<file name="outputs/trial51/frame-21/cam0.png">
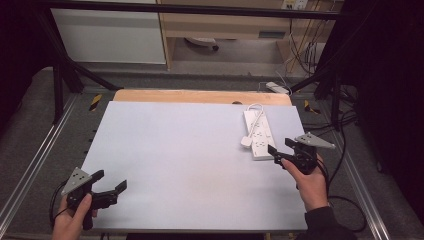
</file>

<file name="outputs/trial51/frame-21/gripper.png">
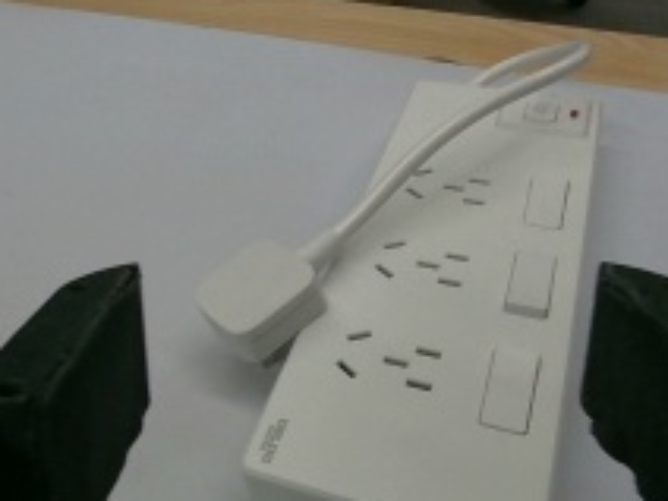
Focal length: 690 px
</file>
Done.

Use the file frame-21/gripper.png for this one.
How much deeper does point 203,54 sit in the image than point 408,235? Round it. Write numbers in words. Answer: sixteen centimetres
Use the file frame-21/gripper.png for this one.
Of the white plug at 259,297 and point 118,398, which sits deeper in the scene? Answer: the white plug at 259,297
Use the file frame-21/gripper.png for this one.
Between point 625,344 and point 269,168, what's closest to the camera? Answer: point 625,344
